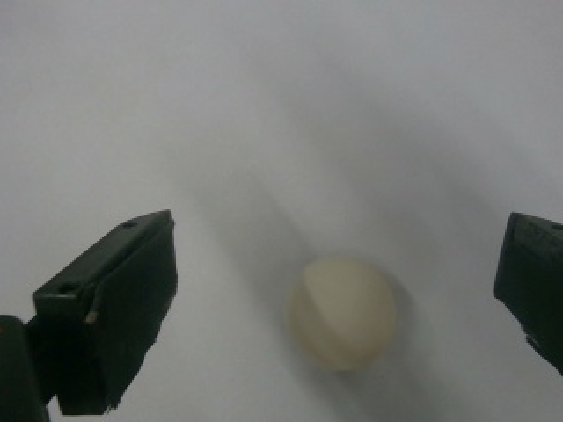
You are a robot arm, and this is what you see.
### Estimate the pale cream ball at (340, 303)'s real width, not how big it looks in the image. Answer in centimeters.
The pale cream ball at (340, 303): about 3.7 centimeters.

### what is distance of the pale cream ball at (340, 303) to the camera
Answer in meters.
It's 0.125 meters away.

